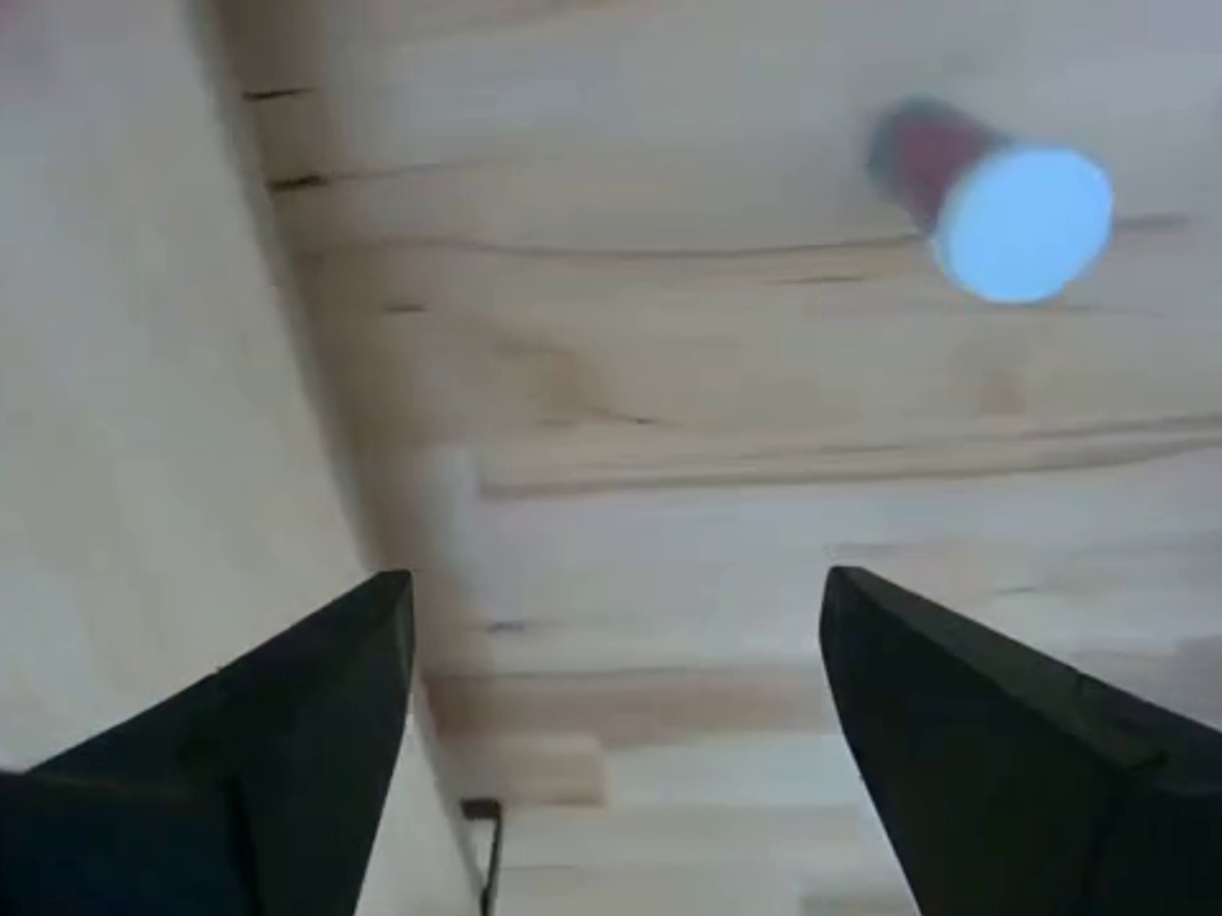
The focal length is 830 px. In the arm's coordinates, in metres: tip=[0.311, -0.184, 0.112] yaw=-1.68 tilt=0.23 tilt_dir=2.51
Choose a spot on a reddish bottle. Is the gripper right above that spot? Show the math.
Reddish bottle: at (993, 207)
Going straight down, the gripper lands at: (646, 279)
Gap right in the picture ≈ 0.056 m
Gap up in the picture ≈ 0.036 m
Picture right, in the arm's axes = (cos(yaw), sin(yaw)) = (cos(-1.68), sin(-1.68)) = (-0.109, -0.994)
Picture up, in the arm's axes = (-sin(yaw), cos(yaw)) = (0.994, -0.109)
Move = gap right × picture right + gap up × picture up = 0.056 × (-0.109, -0.994) + 0.036 × (0.994, -0.109) = (0.030, -0.060) m
Target = tip + move = (0.311, -0.184) + (0.030, -0.060) = (0.341, -0.244) m
Distance to move = √(0.030² + (-0.060)²) = 0.067 m
Lined up (within 0.02 m)? 0.067 ≥ 0.02, so no
